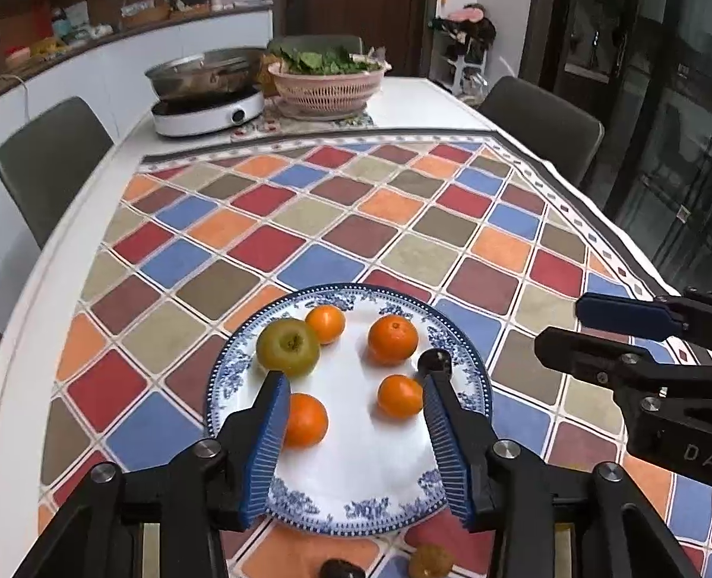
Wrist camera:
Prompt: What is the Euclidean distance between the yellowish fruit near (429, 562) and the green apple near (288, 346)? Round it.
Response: 0.17 m.

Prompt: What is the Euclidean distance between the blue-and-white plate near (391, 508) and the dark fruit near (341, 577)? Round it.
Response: 0.06 m.

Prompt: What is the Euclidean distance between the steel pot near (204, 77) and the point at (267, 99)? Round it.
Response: 0.28 m.

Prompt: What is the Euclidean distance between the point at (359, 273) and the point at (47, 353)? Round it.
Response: 0.35 m.

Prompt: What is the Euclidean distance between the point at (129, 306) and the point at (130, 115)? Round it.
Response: 1.72 m.

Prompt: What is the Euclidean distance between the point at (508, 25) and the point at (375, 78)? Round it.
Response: 1.55 m.

